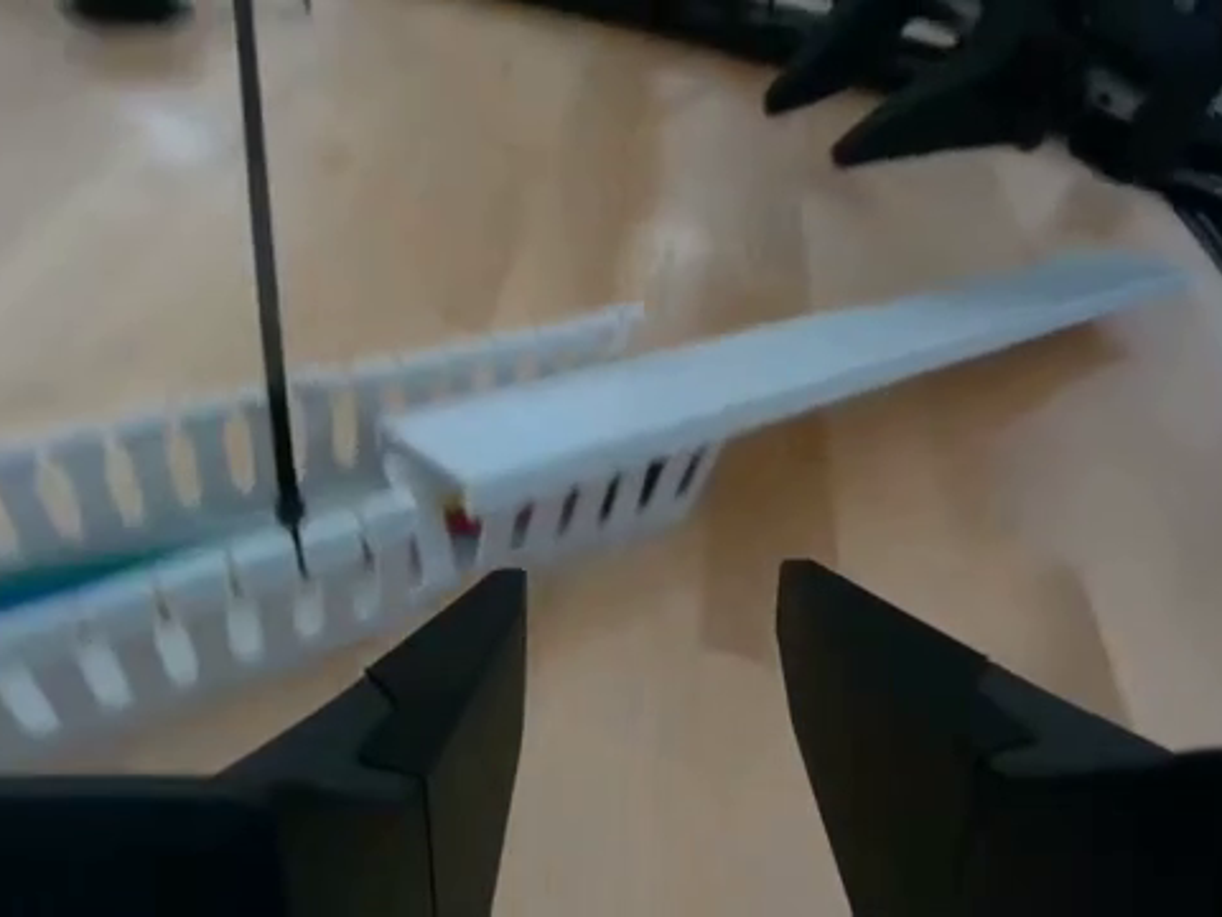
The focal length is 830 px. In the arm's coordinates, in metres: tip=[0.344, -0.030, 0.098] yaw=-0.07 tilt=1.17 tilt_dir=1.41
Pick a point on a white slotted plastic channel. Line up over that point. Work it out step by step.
White slotted plastic channel: at (128, 541)
Going straight down, the gripper lands at: (520, 887)
Error right in the picture ≈ -0.107 m
Error up in the picture ≈ 0.075 m
Picture right, in the arm's axes = (cos(yaw), sin(yaw)) = (cos(-0.07), sin(-0.07)) = (0.998, -0.070)
Picture up, in the arm's axes = (-sin(yaw), cos(yaw)) = (0.070, 0.998)
Move = error right × picture right + error up × picture up = -0.107 × (0.998, -0.070) + 0.075 × (0.070, 0.998) = (-0.102, 0.082) m
New position = tip + move = (0.344, -0.030) + (-0.102, 0.082) = (0.242, 0.052) m
Length of the move = √((-0.102)² + 0.082²) = 0.131 m
Lined up to begin with (within 0.02 m)? 0.131 ≥ 0.02, so no
